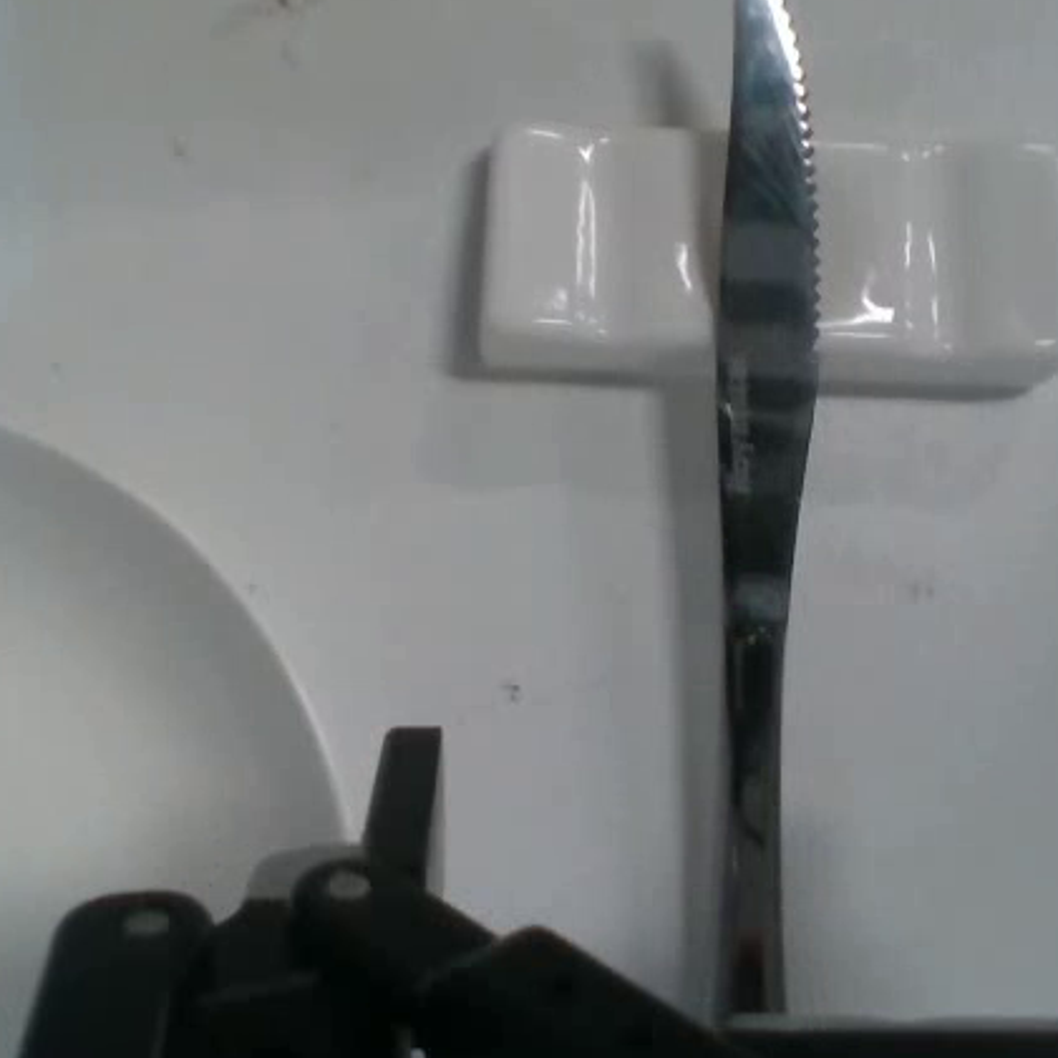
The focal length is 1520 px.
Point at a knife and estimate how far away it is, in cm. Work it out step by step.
Pixel: (764, 500)
Edge pixels: (719, 469), (804, 469)
Span in the image = 804 − 719 = 85 px
Actual span ≈ 1.4 cm
Distance from the camera = focal length × actual span / span in the image = 1520 × 1.4 / 85 = 25.0 cm
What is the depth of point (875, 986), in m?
0.26
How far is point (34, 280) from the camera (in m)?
0.28
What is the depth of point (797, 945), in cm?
26.1
